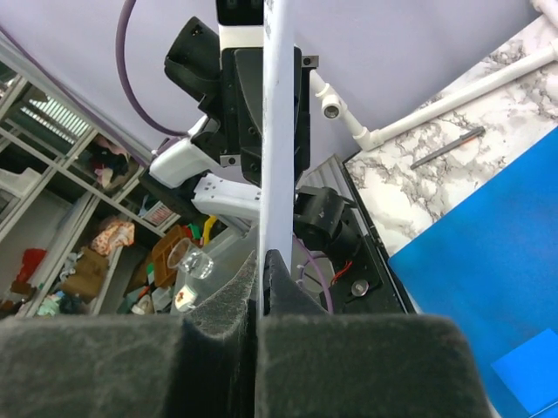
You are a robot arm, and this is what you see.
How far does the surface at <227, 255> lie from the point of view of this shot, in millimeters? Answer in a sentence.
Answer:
The camera is separated from the surface at <227, 255> by 890 mm.
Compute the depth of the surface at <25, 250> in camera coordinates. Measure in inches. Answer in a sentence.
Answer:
The camera is separated from the surface at <25, 250> by 81.7 in.
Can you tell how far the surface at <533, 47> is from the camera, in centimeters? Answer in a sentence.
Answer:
The distance from the camera to the surface at <533, 47> is 58.7 cm.
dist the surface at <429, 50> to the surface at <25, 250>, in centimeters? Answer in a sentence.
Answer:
The surface at <429, 50> and the surface at <25, 250> sit about 240.1 cm from each other.
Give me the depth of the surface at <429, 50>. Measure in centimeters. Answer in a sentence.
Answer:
The range from the camera to the surface at <429, 50> is 68.5 cm.
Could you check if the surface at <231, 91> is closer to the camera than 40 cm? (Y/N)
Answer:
Y.
